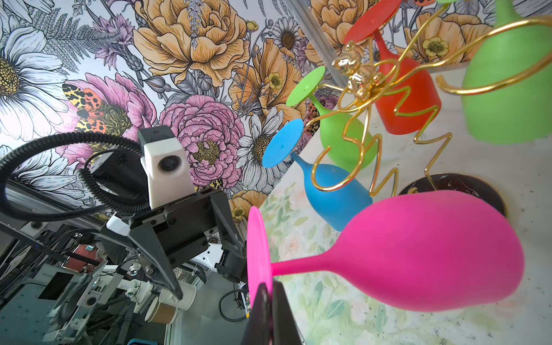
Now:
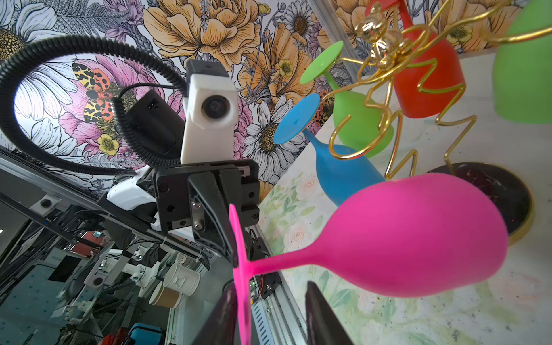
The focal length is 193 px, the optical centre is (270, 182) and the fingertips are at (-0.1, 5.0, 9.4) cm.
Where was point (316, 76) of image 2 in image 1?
[302, 100]
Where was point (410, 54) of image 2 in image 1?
[383, 86]
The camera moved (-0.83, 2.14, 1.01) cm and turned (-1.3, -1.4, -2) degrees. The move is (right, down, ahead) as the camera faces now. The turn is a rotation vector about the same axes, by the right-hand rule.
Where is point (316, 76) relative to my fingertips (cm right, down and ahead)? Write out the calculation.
In image 1: (302, 100)
Lens distortion: small, but non-square pixels can throw off triangulation
Depth by eye ≈ 27.2 cm
Right of the camera ≈ 6.6 cm
Down from the camera ≈ -13.9 cm
Offset = (right, down, depth) − fingertips = (6.6, -13.9, 27.2) − (-0.1, 5.0, 9.4) = (6.7, -18.9, 17.8) cm
Would the fingertips close on that exact spot? no
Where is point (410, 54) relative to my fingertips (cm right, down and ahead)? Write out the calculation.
In image 1: (383, 86)
Lens distortion: small
Corrected for the turn = (383, 86) rotated by (1.3, 1.4, 2) degrees = (394, 83)
Disparity in y = 83 − 54 = 29 px
Pixels from centre = 83 − 182 = -99 px
Depth = (focal length × move down − pixels from centre × move ahead) / disparity = (193 × 2.14 − (-99) × 1.01) / 29 = (413.02 − (-99.99)) / 29 = 513.01 / 29 = 17.7 cm
Right of the camera ≈ 12.8 cm
Down from the camera ≈ -11.0 cm
Offset = (right, down, depth) − fingertips = (12.8, -11.0, 17.7) − (-0.1, 5.0, 9.4) = (12.9, -16.0, 8.3) cm
Would the fingertips close on that exact spot? no
